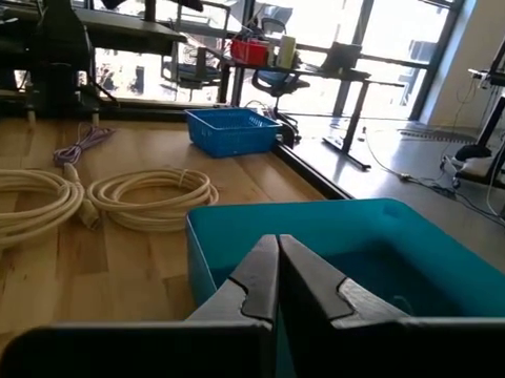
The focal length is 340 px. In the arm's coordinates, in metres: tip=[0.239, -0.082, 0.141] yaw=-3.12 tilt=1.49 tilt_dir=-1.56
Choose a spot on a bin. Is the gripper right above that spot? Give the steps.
Bin: pixel (380, 261)
Where the gripper would land: below the image
Offset right in the image ≈ 0.166 m
Offset up in the image ≈ 0.220 m
Image right, in the arm's axes = (cos(yaw), sin(yaw)) = (cos(-3.12), sin(-3.12)) = (-1.000, -0.022)
Image up, in the arm's axes = (-sin(yaw), cos(yaw)) = (0.022, -1.000)
Move = offset right × image right + offset up × image up = 0.166 × (-1.000, -0.022) + 0.220 × (0.022, -1.000) = (-0.161, -0.224) m
Target = tip + move = (0.239, -0.082) + (-0.161, -0.224) = (0.078, -0.306) m
Distance to move = √((-0.161)² + (-0.224)²) = 0.276 m
Lined up (within 0.02 m)? 0.276 ≥ 0.02, so no
